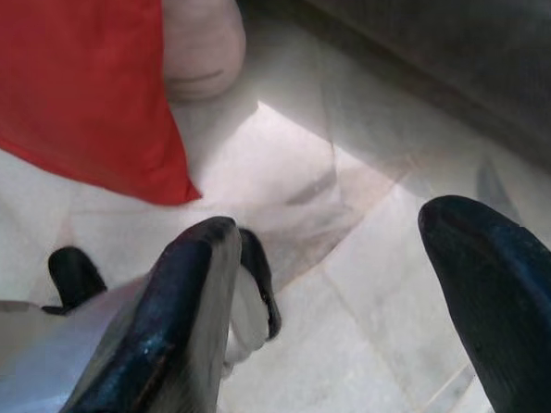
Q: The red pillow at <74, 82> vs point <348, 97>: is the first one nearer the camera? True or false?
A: true
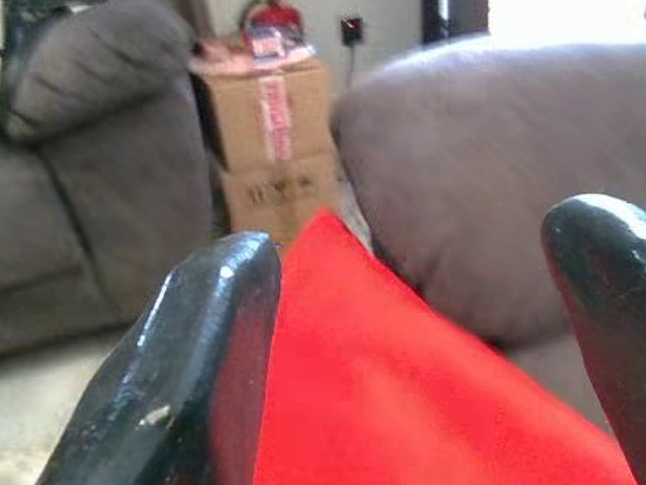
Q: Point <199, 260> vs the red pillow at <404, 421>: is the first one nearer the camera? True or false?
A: true
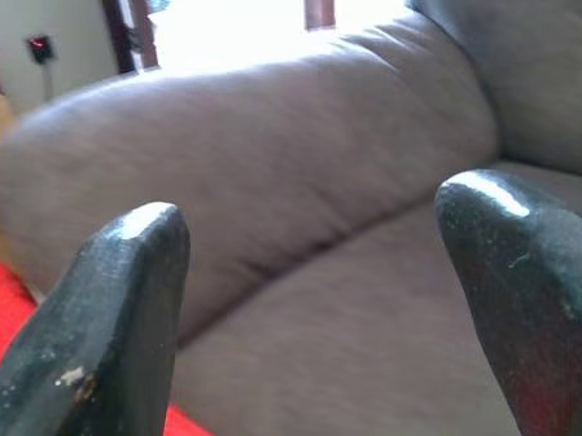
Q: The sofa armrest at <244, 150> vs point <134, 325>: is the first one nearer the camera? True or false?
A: false
